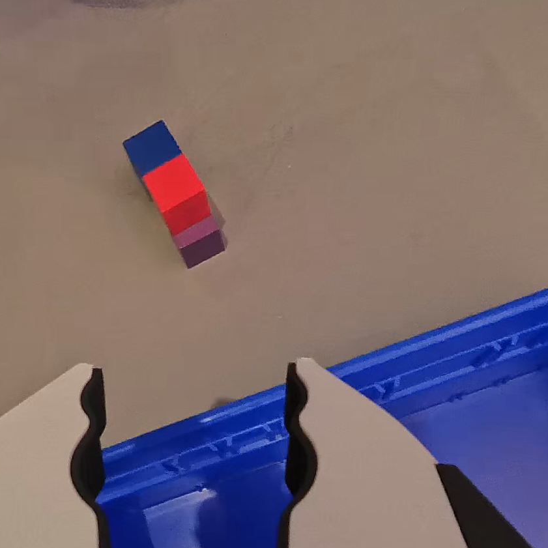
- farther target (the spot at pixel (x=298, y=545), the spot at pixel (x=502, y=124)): the spot at pixel (x=502, y=124)
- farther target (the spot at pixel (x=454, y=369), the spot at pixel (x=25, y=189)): the spot at pixel (x=25, y=189)
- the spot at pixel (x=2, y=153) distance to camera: 37 cm
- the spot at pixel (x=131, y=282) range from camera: 32 cm
